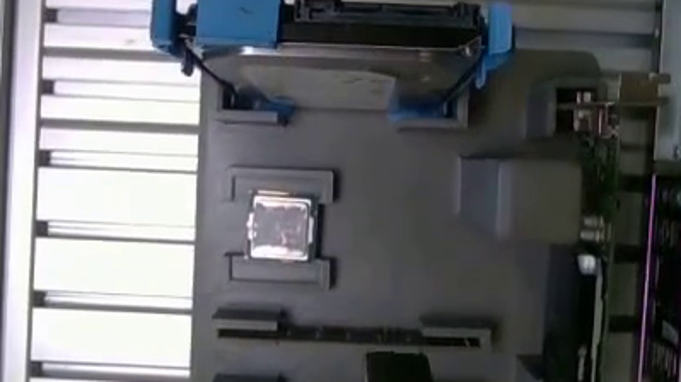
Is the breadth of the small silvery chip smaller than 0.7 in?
No.

